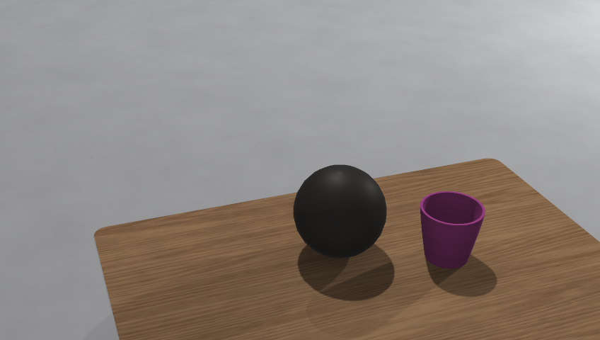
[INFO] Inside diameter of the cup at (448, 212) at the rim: 4 cm
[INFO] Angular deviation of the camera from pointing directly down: 61 deg
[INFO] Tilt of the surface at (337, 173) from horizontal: 8 deg
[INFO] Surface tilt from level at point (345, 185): 25 deg
